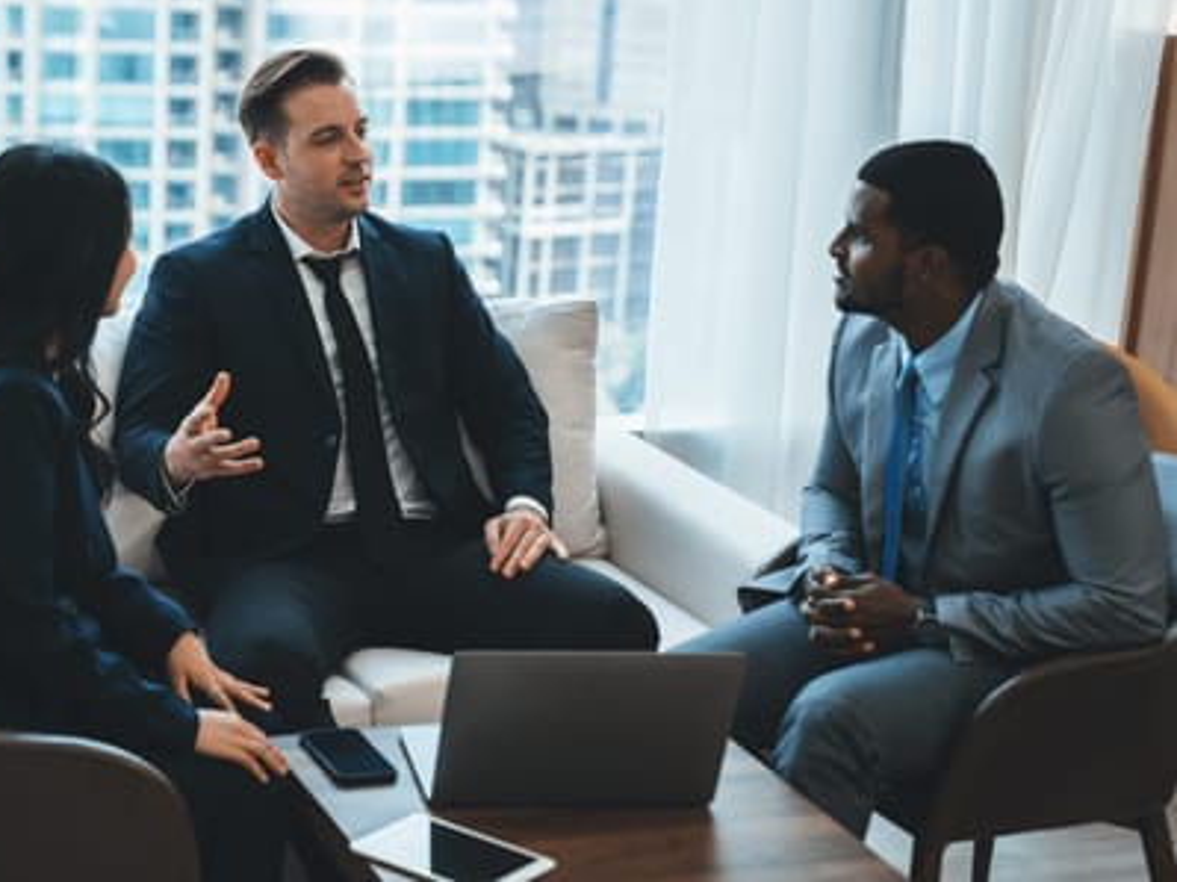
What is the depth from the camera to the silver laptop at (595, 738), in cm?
215.4
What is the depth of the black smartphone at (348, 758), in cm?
229.1
